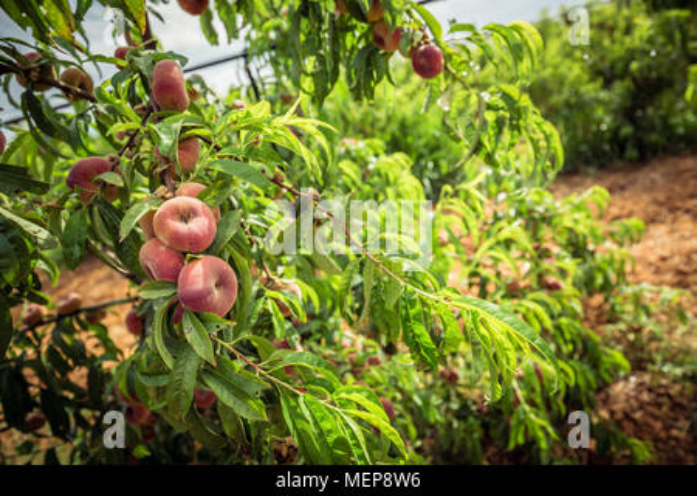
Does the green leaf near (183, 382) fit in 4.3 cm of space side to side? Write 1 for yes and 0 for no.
1
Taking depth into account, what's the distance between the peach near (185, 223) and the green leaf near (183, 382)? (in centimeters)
16.6
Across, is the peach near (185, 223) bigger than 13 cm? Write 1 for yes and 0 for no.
0
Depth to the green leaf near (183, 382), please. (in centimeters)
52.4
